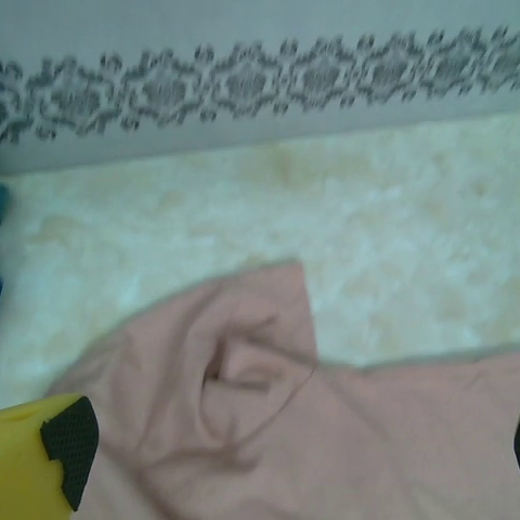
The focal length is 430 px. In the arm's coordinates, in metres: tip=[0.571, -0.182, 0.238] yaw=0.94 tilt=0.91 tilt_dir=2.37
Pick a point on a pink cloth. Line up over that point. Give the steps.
Pink cloth: at (225, 423)
Spot straight below the gripper: (245, 449)
Gap right in the image: about -0.015 m
Gap up in the image: about 0.015 m
Image right, in the arm's axes = (cos(yaw), sin(yaw)) = (cos(0.94), sin(0.94)) = (0.590, 0.808)
Image up, in the arm's axes = (-sin(yaw), cos(yaw)) = (-0.808, 0.590)
Move = gap right * image right + gap up * image up = -0.015 * (0.590, 0.808) + 0.015 * (-0.808, 0.590) = (-0.021, -0.003) m
Goal = tip + move = (0.571, -0.182) + (-0.021, -0.003) = (0.550, -0.185) m
Length of the move = sqrt((-0.021)^2 + (-0.003)^2) = 0.021 m
Already lined up (within 0.02 m)? 0.021 >= 0.02, so no
